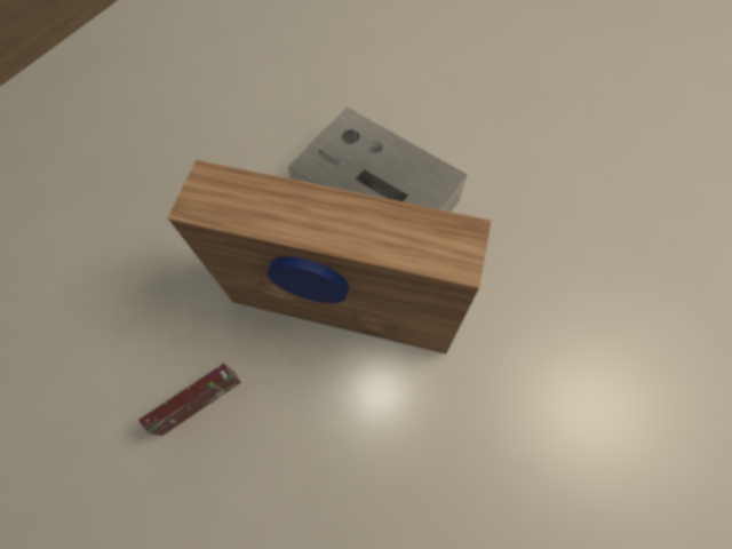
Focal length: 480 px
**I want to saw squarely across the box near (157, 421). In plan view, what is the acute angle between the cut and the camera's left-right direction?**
57°.

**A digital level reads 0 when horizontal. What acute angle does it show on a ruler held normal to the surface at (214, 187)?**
90°.

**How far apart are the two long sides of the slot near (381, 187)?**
1.2 cm.

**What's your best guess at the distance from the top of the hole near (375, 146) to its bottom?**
0.7 cm.

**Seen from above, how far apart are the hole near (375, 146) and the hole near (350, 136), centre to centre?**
2.3 cm.

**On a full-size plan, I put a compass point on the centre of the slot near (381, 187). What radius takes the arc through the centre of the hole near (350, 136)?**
5.6 cm.

